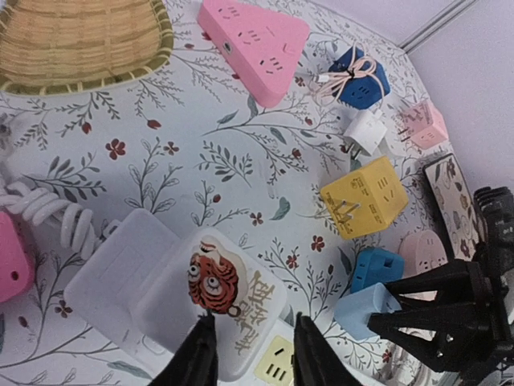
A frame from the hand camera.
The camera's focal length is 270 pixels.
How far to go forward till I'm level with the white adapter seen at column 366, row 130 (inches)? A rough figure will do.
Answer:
About 9 in, forward only.
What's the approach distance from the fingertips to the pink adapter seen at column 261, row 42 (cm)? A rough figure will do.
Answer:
It's 24 cm.
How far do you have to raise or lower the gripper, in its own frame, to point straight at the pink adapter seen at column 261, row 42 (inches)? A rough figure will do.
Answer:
The gripper should go 5 in up.
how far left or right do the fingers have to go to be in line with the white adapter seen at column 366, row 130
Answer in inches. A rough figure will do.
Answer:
Something like 5 in to the right.
